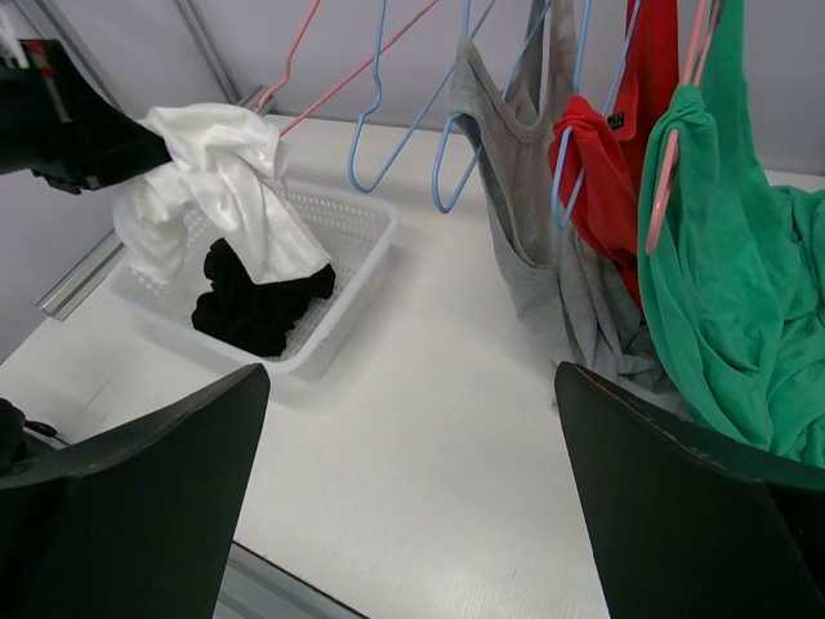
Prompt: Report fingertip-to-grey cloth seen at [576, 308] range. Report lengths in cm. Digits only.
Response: 39.2

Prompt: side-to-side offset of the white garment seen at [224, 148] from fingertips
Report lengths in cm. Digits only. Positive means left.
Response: +16.3

